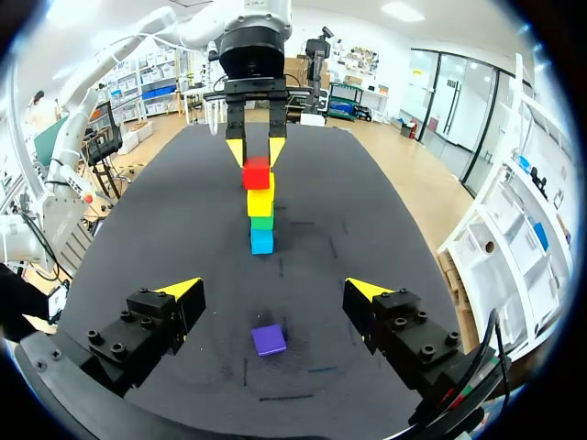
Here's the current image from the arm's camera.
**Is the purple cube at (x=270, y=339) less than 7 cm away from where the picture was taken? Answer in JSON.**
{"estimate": false}

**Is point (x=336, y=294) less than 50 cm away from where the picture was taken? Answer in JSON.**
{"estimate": true}

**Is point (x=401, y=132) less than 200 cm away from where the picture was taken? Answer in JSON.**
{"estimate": false}

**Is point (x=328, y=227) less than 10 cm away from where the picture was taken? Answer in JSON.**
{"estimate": false}

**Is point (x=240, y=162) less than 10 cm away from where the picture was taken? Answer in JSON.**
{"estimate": false}

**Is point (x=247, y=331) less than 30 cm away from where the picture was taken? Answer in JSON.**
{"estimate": true}

